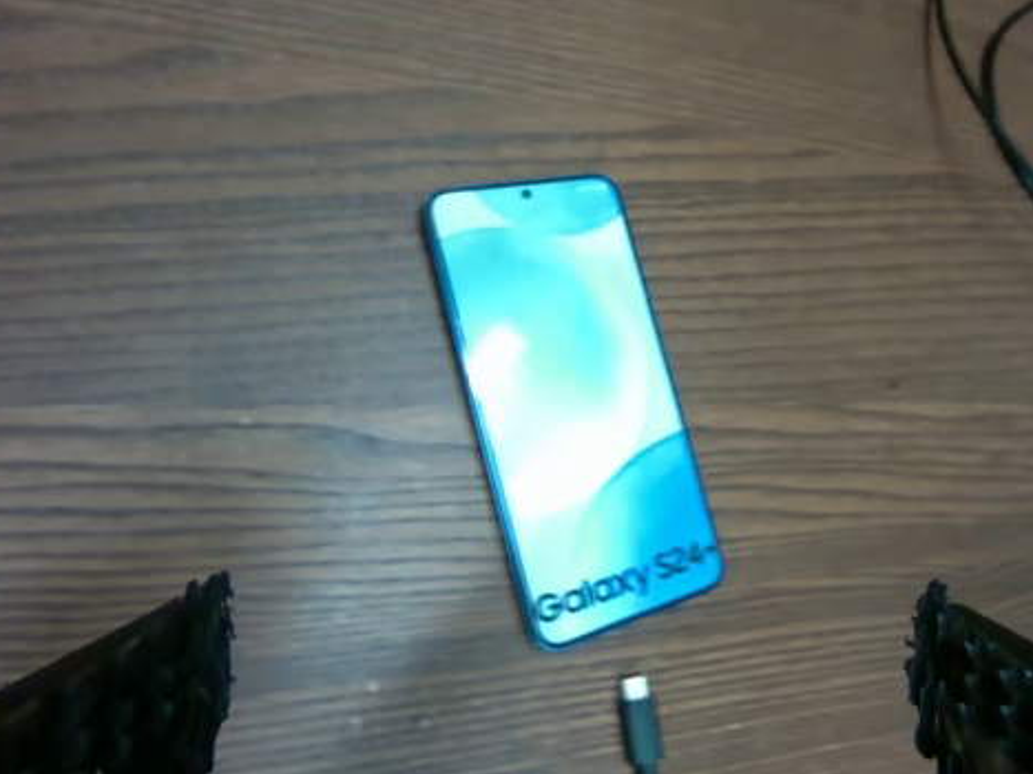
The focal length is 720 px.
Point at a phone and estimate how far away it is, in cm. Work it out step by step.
Pixel: (571, 396)
Edge pixels: (513, 184), (631, 617)
Apparent size = √((631 − 513)² + (617 − 184)²) = 449 px
Actual size ≈ 15.6 cm
Distance = focal length × actual size ÷ apparent size = 720 × 15.6 ÷ 449 = 25.0 cm
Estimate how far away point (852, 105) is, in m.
0.347
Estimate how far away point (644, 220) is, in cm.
28.6
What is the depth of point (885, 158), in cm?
34.8
